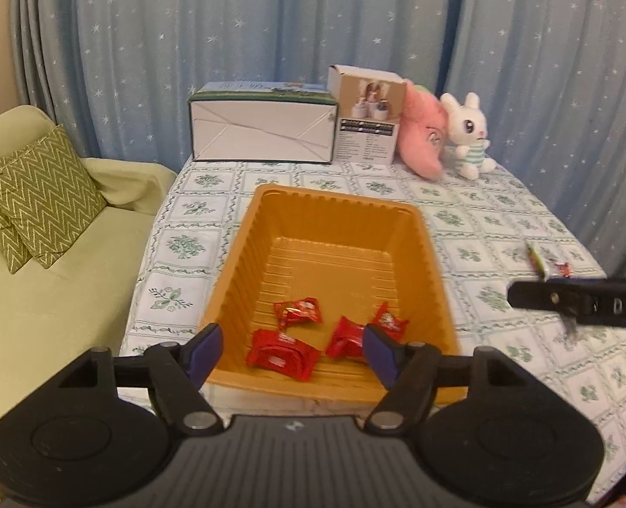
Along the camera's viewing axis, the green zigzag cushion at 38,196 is 701mm out.
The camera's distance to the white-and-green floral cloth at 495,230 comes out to 495mm.
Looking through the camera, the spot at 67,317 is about 629mm away.
